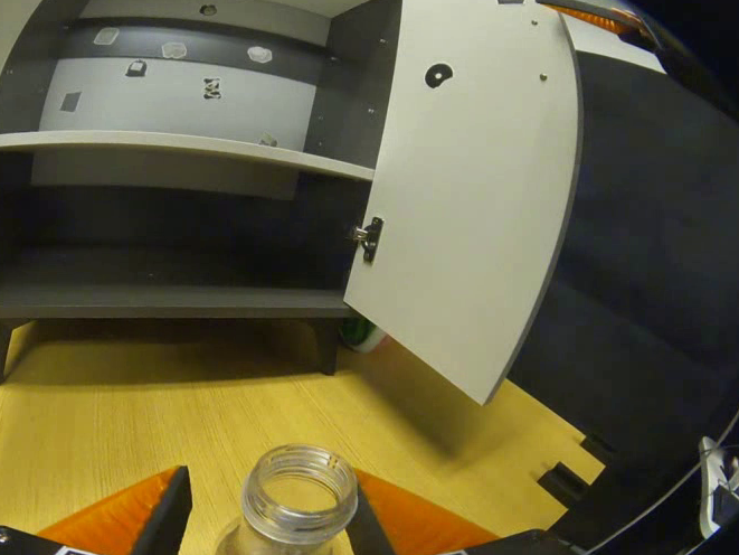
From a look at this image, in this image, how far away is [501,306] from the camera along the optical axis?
0.271 metres

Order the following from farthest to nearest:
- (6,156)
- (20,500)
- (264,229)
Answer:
(264,229)
(6,156)
(20,500)

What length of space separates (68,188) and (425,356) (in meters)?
0.559

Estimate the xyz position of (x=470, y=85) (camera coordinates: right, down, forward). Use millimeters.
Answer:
(116, -218, 304)

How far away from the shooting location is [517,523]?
0.279m

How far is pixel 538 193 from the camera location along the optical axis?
25.0 cm

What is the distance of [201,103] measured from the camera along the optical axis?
49.0cm

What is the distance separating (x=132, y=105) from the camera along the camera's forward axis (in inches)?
16.70

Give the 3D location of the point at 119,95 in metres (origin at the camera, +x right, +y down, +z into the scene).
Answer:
(-0.363, -0.359, 0.404)

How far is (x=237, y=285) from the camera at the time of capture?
0.426m

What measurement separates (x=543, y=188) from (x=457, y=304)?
135 millimetres

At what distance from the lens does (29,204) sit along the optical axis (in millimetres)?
350

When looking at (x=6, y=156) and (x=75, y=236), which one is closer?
(x=6, y=156)

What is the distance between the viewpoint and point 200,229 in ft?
1.765

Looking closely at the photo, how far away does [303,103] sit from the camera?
1.955 ft

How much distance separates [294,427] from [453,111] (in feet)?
1.344

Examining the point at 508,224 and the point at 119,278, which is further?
the point at 119,278

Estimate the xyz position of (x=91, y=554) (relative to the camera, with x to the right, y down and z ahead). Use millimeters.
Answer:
(-63, 78, 41)

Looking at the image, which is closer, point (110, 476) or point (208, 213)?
point (110, 476)

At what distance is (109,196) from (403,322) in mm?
475

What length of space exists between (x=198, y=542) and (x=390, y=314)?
0.987 feet

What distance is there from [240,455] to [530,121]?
1.395ft

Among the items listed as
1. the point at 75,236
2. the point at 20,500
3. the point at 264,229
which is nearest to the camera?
the point at 20,500
